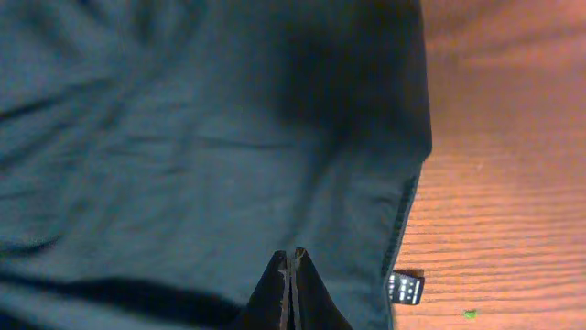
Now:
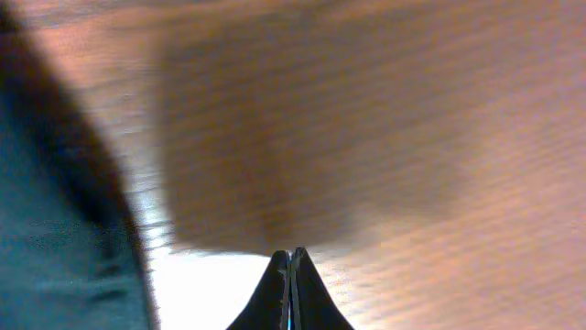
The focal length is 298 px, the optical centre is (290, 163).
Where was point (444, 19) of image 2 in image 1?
[524, 78]
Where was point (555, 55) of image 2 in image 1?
[584, 115]
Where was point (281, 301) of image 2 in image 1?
on the gripper
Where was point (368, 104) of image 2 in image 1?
[470, 113]
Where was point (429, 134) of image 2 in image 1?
[500, 140]
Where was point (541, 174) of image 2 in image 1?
[562, 186]
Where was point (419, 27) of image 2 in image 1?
[509, 79]
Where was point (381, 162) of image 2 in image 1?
[468, 149]
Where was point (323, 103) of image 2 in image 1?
[447, 105]
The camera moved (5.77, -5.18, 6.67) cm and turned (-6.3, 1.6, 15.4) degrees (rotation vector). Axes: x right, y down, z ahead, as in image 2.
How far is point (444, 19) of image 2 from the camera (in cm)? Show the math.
Same point in image 1: (524, 78)
Lens distortion: small
With the camera's turn undone = (524, 78) rotated by (6.3, -1.6, -15.4) degrees = (486, -17)
Parallax in x = 486 - 444 = 42 px
Pixels from centre = 486 - 290 = 196 px
Depth = (focal length · move right - pixels from centre · move ahead) / parallax = (298 · 5.77 - 196 · 6.67) / 42 = (1719.46 - 1307.32) / 42 = 412.14 / 42 = 9.8 cm
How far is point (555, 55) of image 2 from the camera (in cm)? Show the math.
Same point in image 1: (584, 115)
Lens distortion: small
With the camera's turn undone = (584, 115) rotated by (6.3, -1.6, -15.4) degrees = (551, 6)
Parallax in y = 6 - 55 = -49 px
Pixels from centre = 6 - 163 = -157 px
Depth = (focal length · move down - pixels from centre · move ahead) / parallax = (298 · (-5.18) - (-157) · 6.67) / (-49) = (-1543.64 - (-1047.19)) / (-49) = -496.45 / (-49) = 10.1 cm
